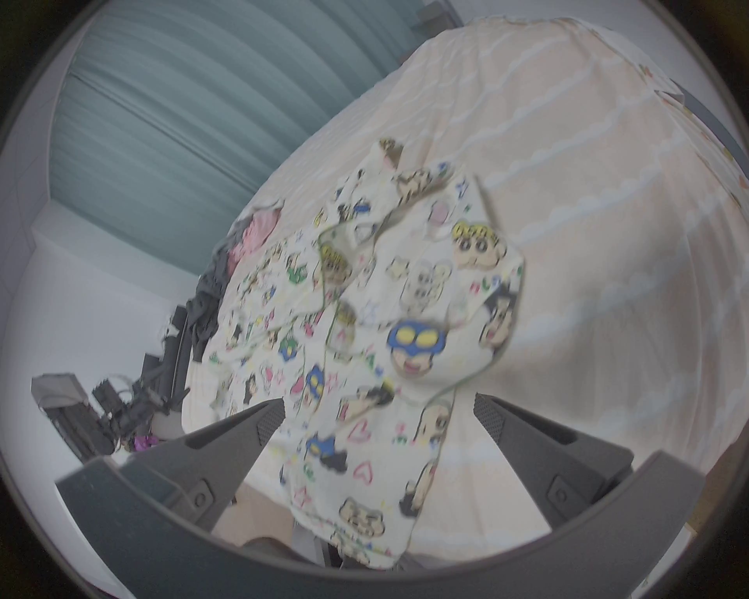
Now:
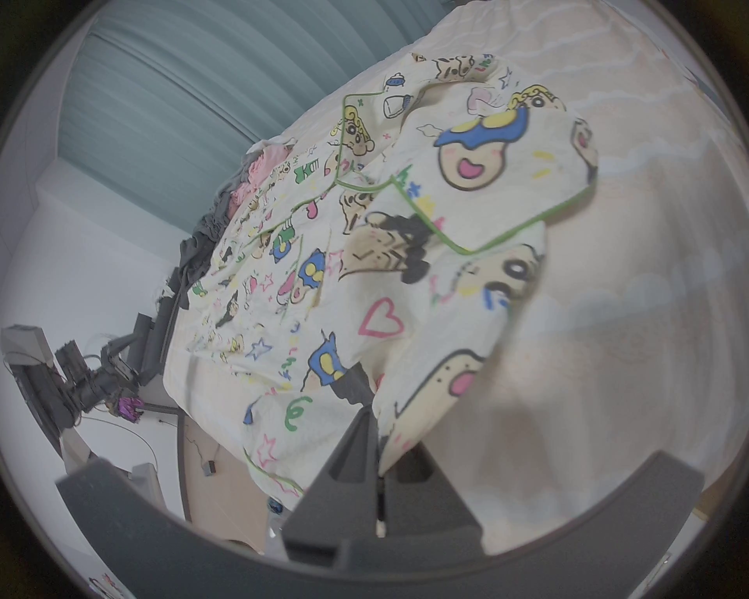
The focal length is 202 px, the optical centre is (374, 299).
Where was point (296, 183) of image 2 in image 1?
[290, 282]
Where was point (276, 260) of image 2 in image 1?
[285, 359]
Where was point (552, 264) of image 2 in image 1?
[458, 420]
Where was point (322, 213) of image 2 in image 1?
[317, 335]
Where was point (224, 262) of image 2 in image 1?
[236, 339]
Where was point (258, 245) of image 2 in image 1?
[267, 338]
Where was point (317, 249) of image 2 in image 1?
[317, 365]
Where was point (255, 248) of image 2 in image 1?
[264, 339]
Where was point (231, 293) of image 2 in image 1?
[249, 373]
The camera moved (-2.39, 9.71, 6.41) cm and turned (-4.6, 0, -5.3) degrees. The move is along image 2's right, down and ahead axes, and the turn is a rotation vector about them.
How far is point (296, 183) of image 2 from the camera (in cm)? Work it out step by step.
In image 1: (290, 282)
Lens distortion: too large to triangulate
Depth ~ 24.8 cm
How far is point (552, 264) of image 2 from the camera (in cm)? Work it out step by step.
In image 1: (458, 420)
Lens distortion: too large to triangulate
Depth ~ 6.8 cm
